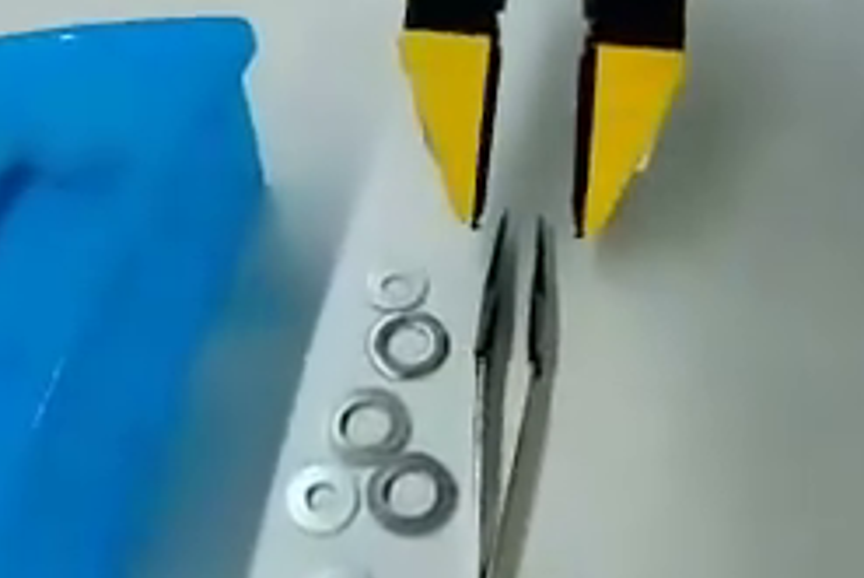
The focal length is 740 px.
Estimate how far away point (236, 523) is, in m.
0.149
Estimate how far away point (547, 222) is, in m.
0.202
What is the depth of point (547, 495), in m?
0.154
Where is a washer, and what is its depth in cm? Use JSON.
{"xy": [418, 471], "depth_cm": 15.7}
